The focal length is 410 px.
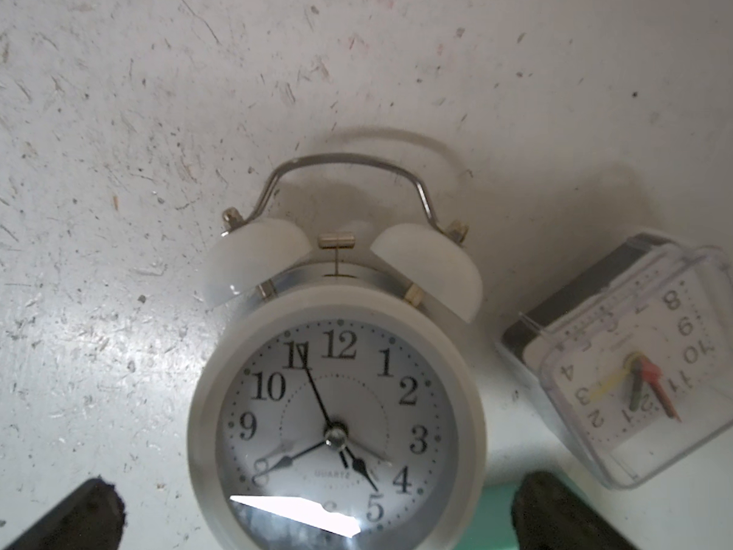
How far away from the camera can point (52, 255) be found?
0.135 m

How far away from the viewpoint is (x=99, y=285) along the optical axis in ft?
0.456

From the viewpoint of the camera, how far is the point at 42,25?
12.4 cm

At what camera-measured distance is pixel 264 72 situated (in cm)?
13.6

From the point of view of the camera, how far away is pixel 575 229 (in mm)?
159

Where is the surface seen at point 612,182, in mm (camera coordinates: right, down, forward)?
(85, -31, 158)

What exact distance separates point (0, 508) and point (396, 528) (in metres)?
0.159

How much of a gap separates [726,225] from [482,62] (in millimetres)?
105

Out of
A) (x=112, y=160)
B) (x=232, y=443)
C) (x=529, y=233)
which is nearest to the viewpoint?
(x=232, y=443)

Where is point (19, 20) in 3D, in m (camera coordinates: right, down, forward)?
(-0.118, -0.081, 0.123)

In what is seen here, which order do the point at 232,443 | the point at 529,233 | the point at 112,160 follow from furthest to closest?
the point at 529,233 → the point at 112,160 → the point at 232,443

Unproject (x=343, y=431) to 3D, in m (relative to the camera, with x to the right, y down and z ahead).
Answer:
(-0.007, 0.041, 0.115)

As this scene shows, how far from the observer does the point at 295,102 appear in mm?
139

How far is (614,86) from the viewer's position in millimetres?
153

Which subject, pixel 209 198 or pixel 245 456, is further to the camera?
pixel 209 198

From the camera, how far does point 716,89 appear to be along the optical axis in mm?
158

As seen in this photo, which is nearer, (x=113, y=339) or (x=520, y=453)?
(x=113, y=339)

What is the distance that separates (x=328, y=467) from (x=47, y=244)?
0.124 metres

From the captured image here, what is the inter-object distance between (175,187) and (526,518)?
137 mm

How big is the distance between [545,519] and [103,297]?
0.485 ft

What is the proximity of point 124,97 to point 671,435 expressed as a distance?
0.691 ft

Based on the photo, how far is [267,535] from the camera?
11.4 centimetres
